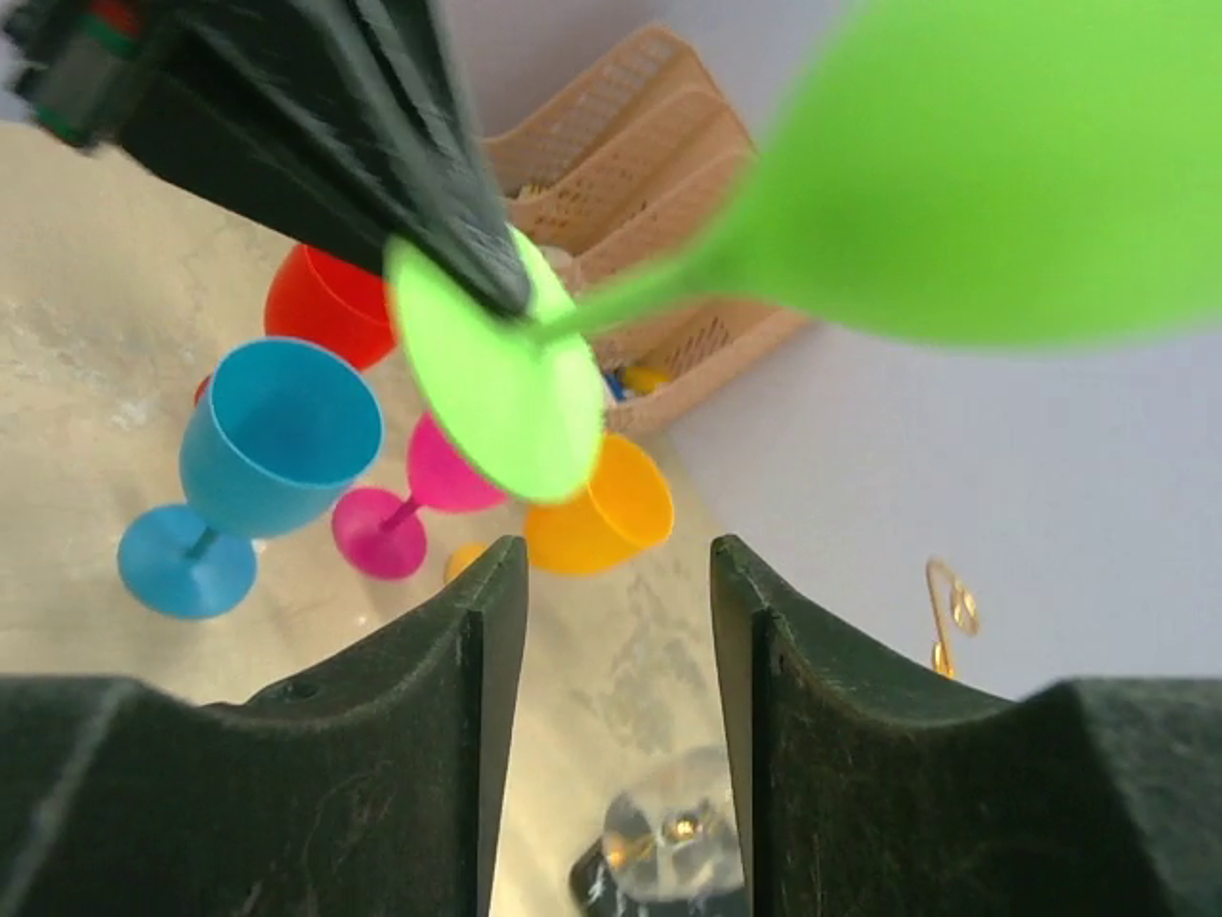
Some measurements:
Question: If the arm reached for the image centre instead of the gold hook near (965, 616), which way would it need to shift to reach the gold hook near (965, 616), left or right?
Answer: right

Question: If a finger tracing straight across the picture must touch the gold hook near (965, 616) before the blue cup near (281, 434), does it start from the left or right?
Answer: right

